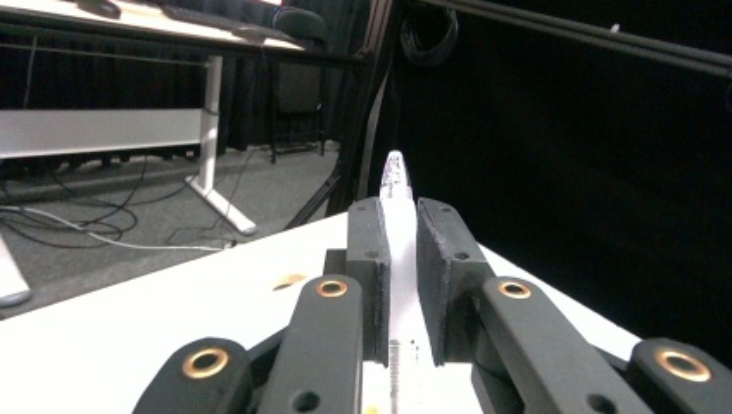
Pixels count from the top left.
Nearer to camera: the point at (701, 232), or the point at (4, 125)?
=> That's the point at (701, 232).
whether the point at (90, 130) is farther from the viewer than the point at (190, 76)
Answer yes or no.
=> no
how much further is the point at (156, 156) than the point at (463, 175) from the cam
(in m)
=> It's 0.60m farther away.
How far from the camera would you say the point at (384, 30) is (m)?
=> Its depth is about 1.26m.
